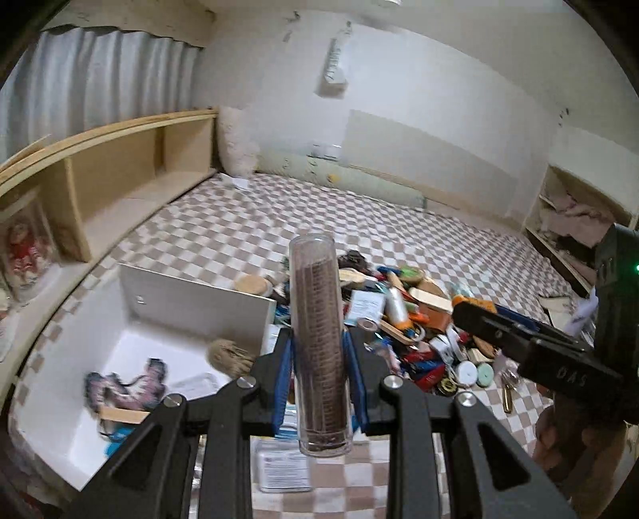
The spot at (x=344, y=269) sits 23 in from the camera.
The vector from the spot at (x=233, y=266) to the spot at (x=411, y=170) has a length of 44 in.
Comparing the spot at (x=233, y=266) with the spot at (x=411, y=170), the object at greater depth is the spot at (x=411, y=170).
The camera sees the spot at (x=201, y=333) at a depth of 14 in.
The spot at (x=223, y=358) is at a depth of 13 in.
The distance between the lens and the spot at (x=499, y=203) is 49 in.
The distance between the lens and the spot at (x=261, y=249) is 25 in.
